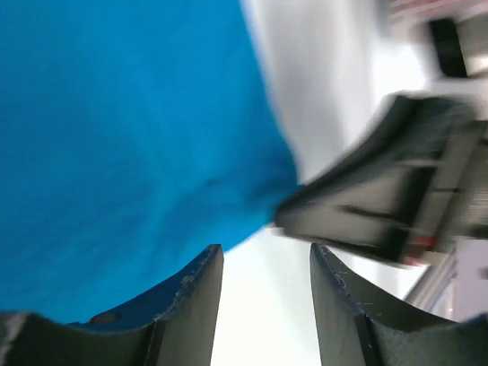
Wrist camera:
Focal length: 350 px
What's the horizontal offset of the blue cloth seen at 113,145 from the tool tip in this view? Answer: 7.5 cm left.
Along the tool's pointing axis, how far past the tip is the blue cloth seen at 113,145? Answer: About 5.4 cm.
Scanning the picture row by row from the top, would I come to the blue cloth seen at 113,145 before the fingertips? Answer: Yes.
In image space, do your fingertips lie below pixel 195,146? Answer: Yes.
